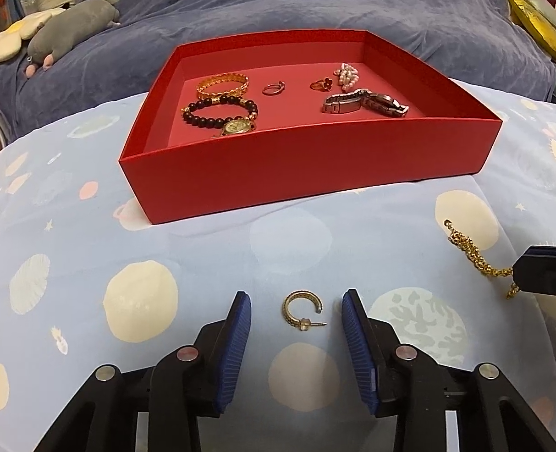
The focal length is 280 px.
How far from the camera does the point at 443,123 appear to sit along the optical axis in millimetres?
140

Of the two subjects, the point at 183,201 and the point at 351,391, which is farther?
the point at 183,201

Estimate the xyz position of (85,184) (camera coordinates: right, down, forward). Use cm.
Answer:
(-16.2, -3.5, 19.6)

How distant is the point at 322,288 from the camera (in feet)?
0.434

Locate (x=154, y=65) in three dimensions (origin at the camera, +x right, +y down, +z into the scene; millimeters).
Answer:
(-352, -444, 647)

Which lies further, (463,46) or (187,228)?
(463,46)

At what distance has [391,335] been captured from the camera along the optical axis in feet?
0.277

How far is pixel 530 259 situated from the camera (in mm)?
95

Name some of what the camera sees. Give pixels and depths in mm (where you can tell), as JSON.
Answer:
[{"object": "dark bead bracelet", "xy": [213, 108]}, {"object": "red box", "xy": [296, 164], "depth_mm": 149}, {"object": "planet-print cloth", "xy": [67, 243], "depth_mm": 157}, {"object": "gold hoop earring", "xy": [287, 311]}, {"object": "gold bangle", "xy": [223, 82]}, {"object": "metal watch", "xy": [365, 101], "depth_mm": 239}]

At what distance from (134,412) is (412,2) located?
4.210 feet

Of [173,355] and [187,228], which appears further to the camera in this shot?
[187,228]

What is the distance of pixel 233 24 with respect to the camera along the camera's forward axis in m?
0.618

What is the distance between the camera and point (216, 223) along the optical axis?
0.529 feet

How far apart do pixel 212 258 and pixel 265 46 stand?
279 millimetres

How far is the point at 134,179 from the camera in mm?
134

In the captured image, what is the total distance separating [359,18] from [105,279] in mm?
842

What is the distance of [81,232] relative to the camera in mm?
163

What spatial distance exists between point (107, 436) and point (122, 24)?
50.28 inches
